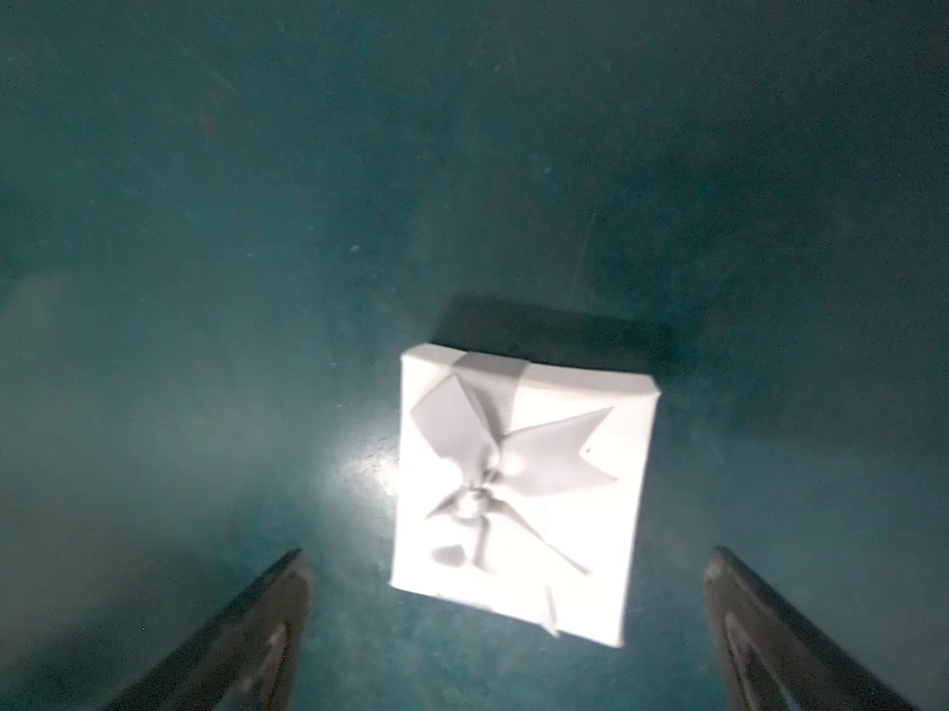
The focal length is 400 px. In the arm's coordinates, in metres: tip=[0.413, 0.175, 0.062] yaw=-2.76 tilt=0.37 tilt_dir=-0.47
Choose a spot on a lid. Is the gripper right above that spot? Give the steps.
Lid: pixel (521, 492)
Going straight down, the gripper lands at: (521, 521)
Error right in the picture ≈ 0.000 m
Error up in the picture ≈ 0.008 m
Picture right, in the arm's axes = (cos(yaw), sin(yaw)) = (cos(-2.76), sin(-2.76)) = (-0.928, -0.372)
Picture up, in the arm's axes = (-sin(yaw), cos(yaw)) = (0.372, -0.928)
Move = error right * picture right + error up * picture up = 0.000 * (-0.928, -0.372) + 0.008 * (0.372, -0.928) = (0.003, -0.007) m
New position = tip + move = (0.413, 0.175) + (0.003, -0.007) = (0.416, 0.168) m
Length of the move = sqrt(0.003^2 + (-0.007)^2) = 0.008 m
Lined up (within 0.02 m)? 0.008 < 0.02, so yes
